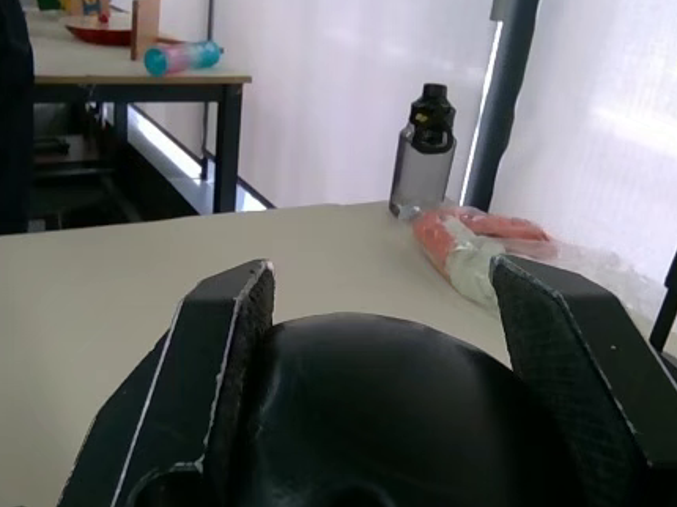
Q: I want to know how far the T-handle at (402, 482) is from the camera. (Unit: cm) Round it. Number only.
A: 6
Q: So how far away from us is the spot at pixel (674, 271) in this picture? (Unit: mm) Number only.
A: 614
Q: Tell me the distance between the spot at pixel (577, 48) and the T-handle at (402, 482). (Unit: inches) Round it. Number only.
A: 42
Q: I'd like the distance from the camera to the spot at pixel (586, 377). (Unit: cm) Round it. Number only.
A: 7
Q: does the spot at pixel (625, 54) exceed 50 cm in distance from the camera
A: Yes.
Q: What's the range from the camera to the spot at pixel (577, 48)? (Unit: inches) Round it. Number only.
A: 39
